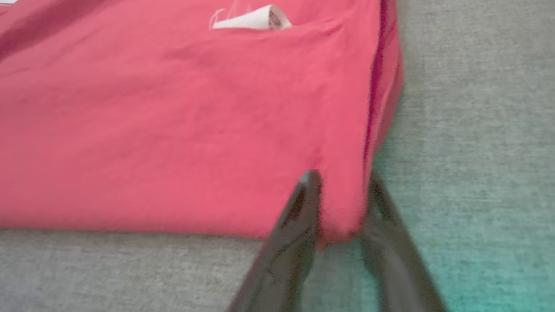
Along the camera's viewing axis, the red cloth at x=142, y=106 is 0.138 m out.
Looking at the surface at x=381, y=54 and the white label at x=254, y=17, the camera sits closer to the surface at x=381, y=54.
The estimated depth of the surface at x=136, y=224 from the camera is 0.113 m.
Relative to the camera, the surface at x=134, y=71 sits at a depth of 0.151 m.
Looking through the camera, the surface at x=482, y=202 is about 0.086 m away.
Comparing the surface at x=70, y=283 with the surface at x=108, y=118, the object at greater depth is the surface at x=108, y=118.
The surface at x=88, y=112 has a depth from the camera of 0.148 m.
